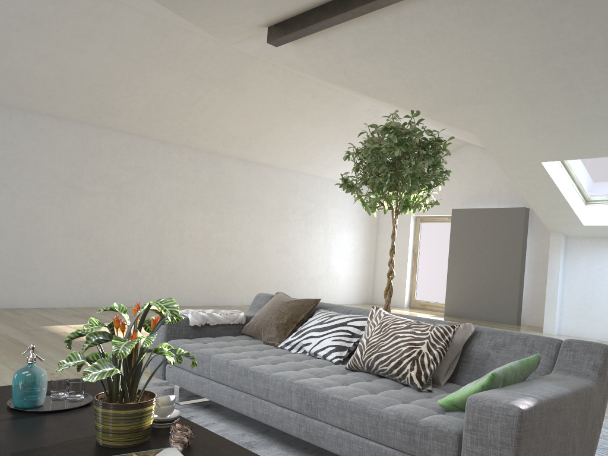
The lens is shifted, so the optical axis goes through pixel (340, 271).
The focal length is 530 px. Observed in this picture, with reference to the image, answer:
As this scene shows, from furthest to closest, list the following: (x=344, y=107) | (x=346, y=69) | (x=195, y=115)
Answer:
(x=344, y=107) → (x=195, y=115) → (x=346, y=69)

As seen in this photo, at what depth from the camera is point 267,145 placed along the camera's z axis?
9639mm

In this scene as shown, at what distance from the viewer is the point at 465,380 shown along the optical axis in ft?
8.52

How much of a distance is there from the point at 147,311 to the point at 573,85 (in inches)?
209

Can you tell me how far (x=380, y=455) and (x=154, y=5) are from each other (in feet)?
14.4

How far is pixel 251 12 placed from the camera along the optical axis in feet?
17.3

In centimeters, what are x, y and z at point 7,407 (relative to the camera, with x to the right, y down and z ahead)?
(-127, 52, 200)

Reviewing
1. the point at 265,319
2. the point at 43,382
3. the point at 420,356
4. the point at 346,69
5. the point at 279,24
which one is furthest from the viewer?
the point at 346,69

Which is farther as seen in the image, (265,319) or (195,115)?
(195,115)

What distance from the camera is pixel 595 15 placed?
4656 millimetres

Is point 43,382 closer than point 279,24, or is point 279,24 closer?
point 43,382

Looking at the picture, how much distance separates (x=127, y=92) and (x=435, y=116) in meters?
4.30

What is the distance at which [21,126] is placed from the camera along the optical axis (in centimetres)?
730

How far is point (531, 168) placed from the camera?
23.9 feet

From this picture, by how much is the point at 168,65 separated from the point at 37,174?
8.11 ft

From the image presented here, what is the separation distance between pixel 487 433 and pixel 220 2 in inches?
173

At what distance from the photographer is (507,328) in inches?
365

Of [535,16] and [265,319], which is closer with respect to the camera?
[265,319]

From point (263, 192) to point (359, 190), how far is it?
6854mm

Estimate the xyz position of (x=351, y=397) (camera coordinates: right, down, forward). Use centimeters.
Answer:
(5, 53, 222)

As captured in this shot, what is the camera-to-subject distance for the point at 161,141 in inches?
345

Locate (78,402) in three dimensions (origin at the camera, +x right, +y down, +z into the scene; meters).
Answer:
(-1.05, 0.53, 2.12)

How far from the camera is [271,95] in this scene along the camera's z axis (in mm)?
8164
